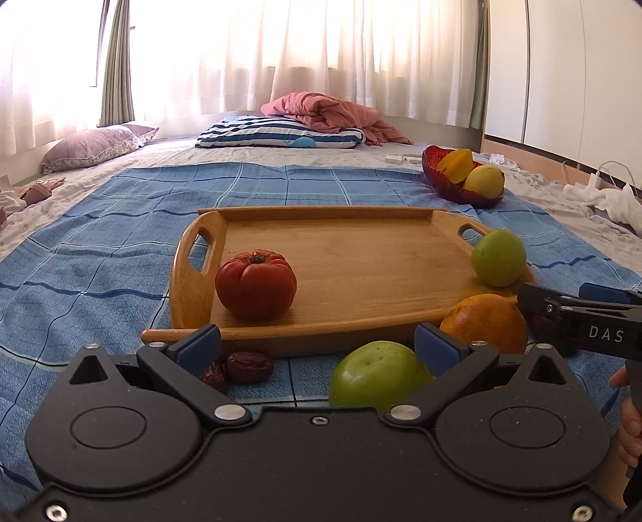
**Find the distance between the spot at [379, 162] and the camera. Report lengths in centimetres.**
93.3 centimetres

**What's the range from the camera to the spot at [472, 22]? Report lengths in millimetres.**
1370 millimetres

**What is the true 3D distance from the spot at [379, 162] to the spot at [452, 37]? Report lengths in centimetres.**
139.1 centimetres

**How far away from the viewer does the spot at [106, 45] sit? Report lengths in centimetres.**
100.4 centimetres

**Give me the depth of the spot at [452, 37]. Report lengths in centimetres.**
143.0 centimetres

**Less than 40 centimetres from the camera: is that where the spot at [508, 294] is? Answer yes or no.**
yes

